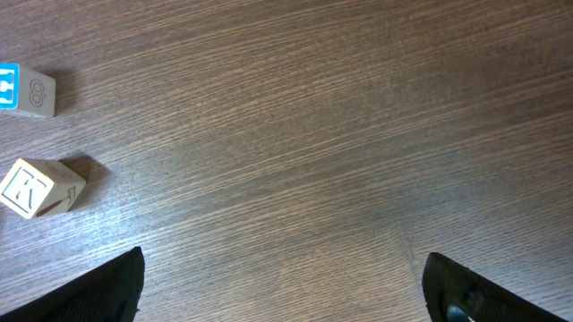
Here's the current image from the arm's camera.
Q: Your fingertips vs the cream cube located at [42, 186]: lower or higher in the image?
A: The fingertips are lower in the image.
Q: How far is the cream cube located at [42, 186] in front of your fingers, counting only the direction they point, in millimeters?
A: Approx. 89 mm.
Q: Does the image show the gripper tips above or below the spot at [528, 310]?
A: In the image, the gripper tips are above the spot at [528, 310].
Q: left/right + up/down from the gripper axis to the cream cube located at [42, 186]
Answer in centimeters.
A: It's 15.6 cm to the left and 2.1 cm down.
